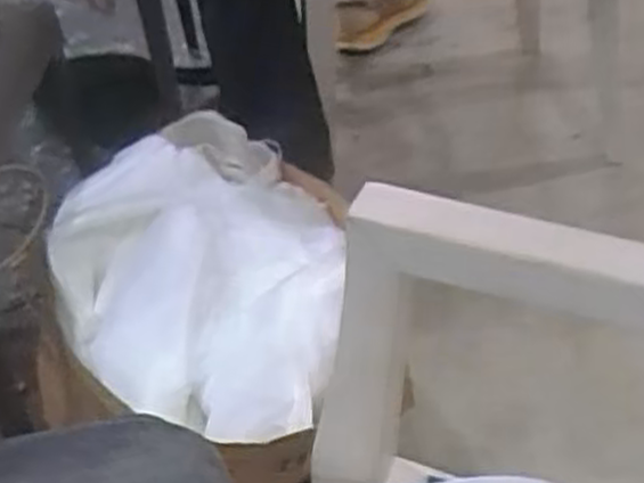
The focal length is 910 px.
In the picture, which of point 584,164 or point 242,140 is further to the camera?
point 584,164

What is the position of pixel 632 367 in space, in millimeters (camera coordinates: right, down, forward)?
(393, 160, 1149)

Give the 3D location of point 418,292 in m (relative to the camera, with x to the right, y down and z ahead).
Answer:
(0.130, 0.068, 1.221)

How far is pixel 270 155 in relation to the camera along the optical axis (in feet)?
3.722

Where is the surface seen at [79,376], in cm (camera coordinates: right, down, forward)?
(-24.7, 13.8, 92.6)

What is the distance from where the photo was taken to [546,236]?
43.5 centimetres

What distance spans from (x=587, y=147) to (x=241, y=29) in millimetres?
641

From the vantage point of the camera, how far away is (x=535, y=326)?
1.196 meters

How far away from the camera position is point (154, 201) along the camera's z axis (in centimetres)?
105.4

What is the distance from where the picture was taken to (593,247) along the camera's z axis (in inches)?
16.78

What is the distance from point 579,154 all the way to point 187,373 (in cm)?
87.6

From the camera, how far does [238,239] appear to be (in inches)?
44.61

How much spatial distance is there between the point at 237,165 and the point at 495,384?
17.39 inches

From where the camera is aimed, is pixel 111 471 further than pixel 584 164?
No

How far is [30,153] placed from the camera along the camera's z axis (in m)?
1.592

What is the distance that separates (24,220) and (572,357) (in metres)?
0.924

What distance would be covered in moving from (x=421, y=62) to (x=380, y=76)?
0.455 ft

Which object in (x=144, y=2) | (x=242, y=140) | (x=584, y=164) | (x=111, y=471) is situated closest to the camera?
(x=111, y=471)

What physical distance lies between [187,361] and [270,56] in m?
0.486

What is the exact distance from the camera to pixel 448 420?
1185mm

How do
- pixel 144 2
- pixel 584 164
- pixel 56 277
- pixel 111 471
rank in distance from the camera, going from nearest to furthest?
1. pixel 111 471
2. pixel 56 277
3. pixel 144 2
4. pixel 584 164

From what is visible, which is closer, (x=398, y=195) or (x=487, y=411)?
(x=398, y=195)

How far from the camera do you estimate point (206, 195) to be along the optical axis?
3.724 feet
